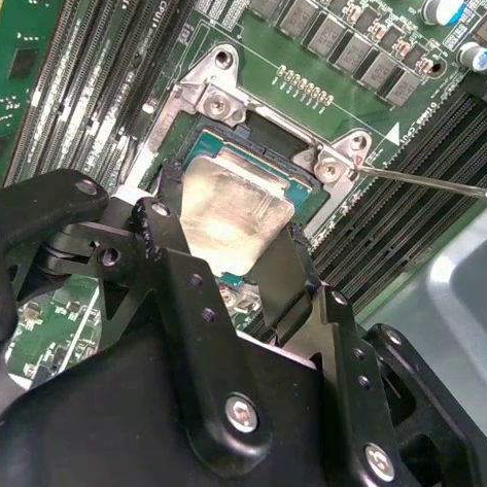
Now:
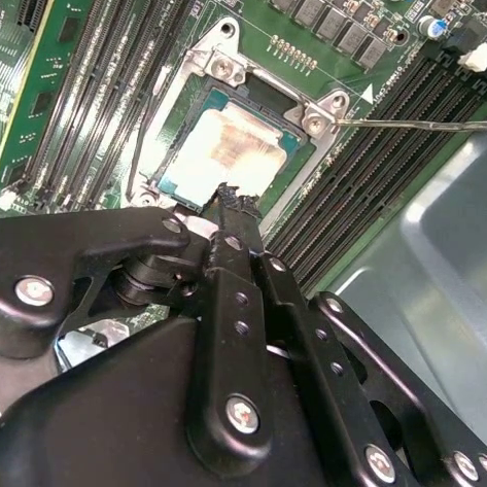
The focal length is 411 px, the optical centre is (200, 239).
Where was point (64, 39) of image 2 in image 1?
[16, 76]
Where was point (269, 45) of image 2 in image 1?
[275, 77]
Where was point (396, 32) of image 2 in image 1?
[432, 62]
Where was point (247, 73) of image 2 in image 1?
[248, 111]
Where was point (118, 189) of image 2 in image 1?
hidden
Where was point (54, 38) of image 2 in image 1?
[1, 76]
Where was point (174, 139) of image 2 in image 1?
hidden
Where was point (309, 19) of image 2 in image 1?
[325, 47]
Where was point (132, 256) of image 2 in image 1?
on the gripper
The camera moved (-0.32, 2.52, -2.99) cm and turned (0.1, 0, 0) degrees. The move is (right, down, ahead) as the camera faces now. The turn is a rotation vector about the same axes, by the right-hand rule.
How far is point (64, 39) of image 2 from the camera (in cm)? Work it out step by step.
In image 1: (16, 76)
Lens distortion: small
Corrected for the turn = (16, 76) rotated by (-0.1, 0, 0) degrees = (16, 77)
Parallax in x = 16 - 64 = -48 px
Pixels from centre = 16 - 200 = -184 px
Depth = (focal length * move right - pixels from centre * move ahead) / parallax = (411 * (-0.32) - (-184) * (-2.99)) / (-48) = (-131.52 - 550.16) / (-48) = -681.68 / (-48) = 14.2 cm
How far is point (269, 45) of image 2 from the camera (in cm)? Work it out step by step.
In image 1: (275, 77)
Lens distortion: small
Corrected for the turn = (275, 77) rotated by (-0.1, 0, 0) degrees = (275, 78)
Parallax in y = 78 - 45 = 33 px
Pixels from centre = 78 - 239 = -161 px
Depth = (focal length * move down - pixels from centre * move ahead) / parallax = (411 * 2.52 - (-161) * (-2.99)) / 33 = (1035.72 - 481.39) / 33 = 554.33 / 33 = 16.8 cm
